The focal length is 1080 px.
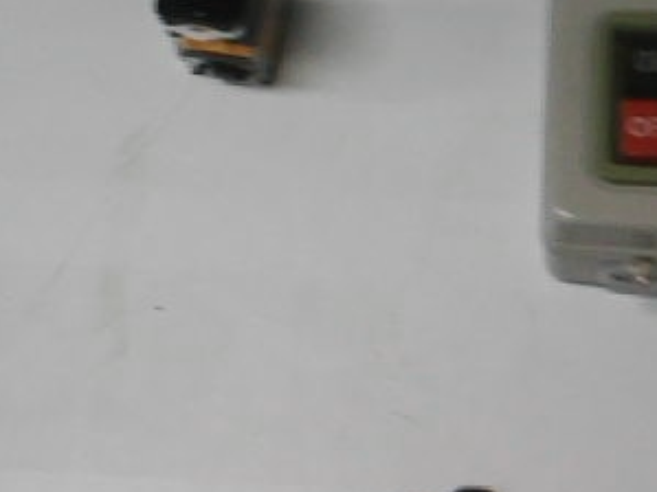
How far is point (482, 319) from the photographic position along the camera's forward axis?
33.8 cm

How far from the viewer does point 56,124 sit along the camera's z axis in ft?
1.260

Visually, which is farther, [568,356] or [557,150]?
[568,356]

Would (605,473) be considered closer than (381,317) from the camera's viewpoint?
Yes

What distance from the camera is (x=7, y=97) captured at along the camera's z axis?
0.390 metres

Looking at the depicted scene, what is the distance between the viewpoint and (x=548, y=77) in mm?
317

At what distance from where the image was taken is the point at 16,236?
0.370m

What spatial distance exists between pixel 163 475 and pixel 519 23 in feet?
0.636

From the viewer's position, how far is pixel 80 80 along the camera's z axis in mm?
390

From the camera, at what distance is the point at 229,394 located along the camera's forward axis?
0.339 meters

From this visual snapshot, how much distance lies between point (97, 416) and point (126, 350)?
0.022 m

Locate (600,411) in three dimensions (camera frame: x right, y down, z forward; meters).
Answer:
(0.083, 0.051, 0.322)

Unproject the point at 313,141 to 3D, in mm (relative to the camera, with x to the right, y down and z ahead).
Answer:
(-5, -35, 370)

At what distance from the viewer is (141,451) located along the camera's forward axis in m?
0.336

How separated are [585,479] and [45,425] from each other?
0.545 ft

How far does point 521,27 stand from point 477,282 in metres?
0.097

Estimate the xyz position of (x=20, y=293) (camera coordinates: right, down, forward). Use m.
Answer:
(-0.098, 0.015, 0.361)

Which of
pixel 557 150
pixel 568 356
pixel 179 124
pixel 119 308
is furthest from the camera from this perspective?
pixel 179 124

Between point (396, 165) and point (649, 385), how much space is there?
0.110 meters

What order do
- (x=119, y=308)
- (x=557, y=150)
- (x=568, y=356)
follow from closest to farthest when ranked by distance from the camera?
(x=557, y=150) < (x=568, y=356) < (x=119, y=308)

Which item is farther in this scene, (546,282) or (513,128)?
(513,128)

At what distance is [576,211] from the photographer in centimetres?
29.5

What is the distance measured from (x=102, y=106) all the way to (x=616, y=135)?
180mm
